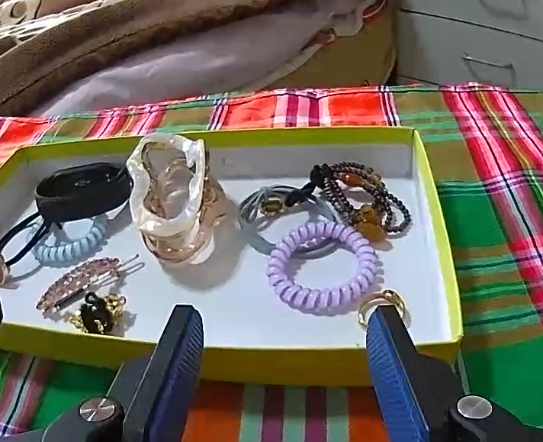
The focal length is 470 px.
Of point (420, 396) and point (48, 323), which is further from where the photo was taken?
point (48, 323)

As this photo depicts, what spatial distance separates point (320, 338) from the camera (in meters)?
0.201

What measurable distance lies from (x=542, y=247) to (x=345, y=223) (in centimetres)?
11.1

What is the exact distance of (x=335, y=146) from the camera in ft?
0.910

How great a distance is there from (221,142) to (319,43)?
0.548m

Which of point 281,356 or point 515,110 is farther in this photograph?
point 515,110

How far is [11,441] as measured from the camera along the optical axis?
0.072m

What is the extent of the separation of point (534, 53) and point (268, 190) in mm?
692

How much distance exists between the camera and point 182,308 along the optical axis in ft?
0.384

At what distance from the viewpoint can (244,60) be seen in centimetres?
63.8

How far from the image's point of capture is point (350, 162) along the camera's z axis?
0.280m

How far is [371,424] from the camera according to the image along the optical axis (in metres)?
0.170

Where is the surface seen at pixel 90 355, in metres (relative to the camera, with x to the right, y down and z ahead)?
(-0.079, 0.059, 0.189)

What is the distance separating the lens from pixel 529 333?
0.187 metres

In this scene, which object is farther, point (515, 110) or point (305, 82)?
point (305, 82)

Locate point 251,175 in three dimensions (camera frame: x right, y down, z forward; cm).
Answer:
(-1.3, -2.8, 29.5)

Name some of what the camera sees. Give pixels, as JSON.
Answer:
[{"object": "ring", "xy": [383, 306]}]

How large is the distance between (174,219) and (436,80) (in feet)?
2.571
